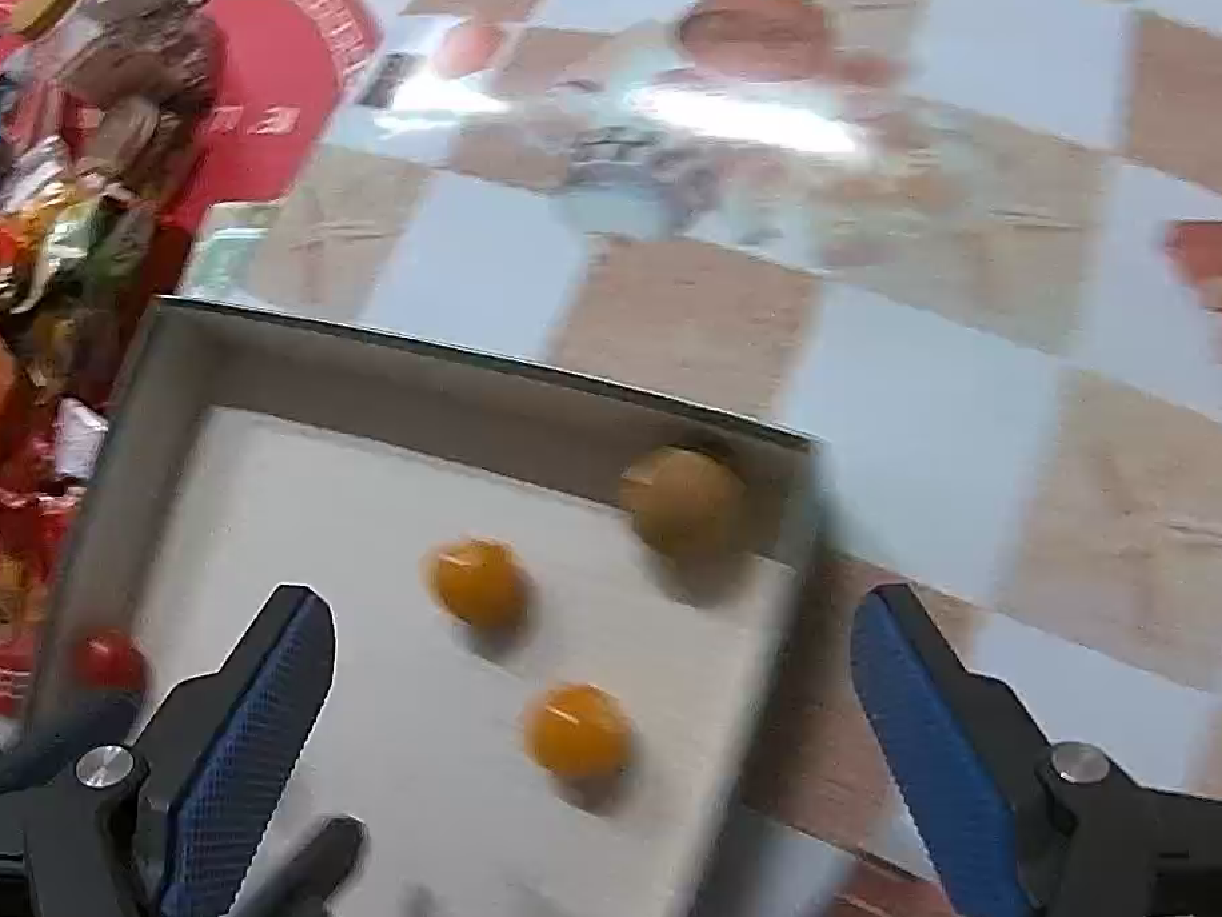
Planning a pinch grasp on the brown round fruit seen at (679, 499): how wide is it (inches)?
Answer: Just about 1.1 inches.
